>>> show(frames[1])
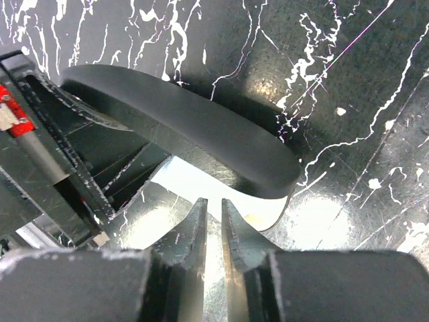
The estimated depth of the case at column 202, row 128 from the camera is 123mm.
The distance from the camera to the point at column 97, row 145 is 147mm.
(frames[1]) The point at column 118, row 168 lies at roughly 164mm from the camera.
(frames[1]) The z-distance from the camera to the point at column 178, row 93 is 150mm.
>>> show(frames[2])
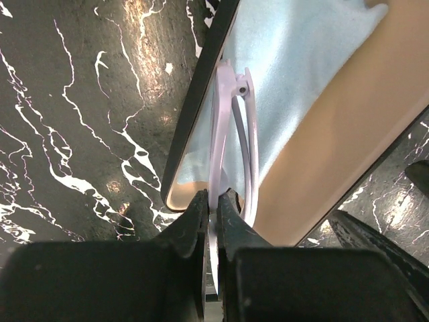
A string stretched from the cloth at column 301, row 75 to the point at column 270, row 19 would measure 32mm.
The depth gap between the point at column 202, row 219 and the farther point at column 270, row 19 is 28mm.
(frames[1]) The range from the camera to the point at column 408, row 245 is 159mm.
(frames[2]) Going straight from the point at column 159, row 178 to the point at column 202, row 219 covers 110mm.
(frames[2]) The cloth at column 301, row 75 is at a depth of 138mm.
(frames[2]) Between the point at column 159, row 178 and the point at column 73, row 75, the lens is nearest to the point at column 73, row 75.
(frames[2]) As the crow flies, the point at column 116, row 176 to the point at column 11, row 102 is 80mm.
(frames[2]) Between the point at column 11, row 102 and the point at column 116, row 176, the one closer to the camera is the point at column 11, row 102.
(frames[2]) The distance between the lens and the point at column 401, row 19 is 119mm.
